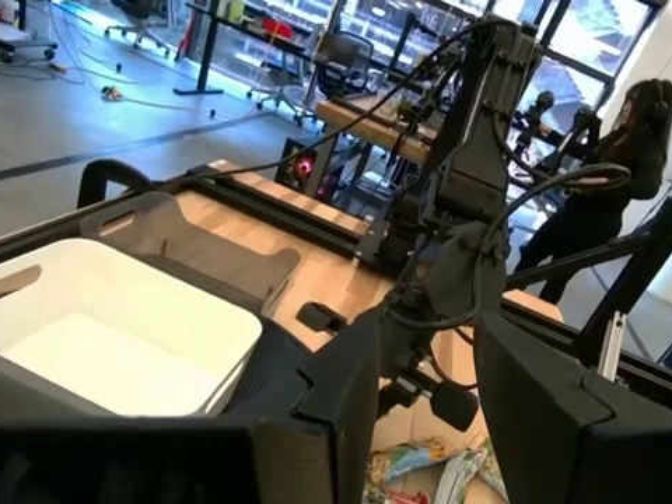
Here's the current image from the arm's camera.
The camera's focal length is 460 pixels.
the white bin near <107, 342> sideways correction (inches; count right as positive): -11
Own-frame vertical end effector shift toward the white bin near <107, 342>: down
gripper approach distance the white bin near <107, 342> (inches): 10
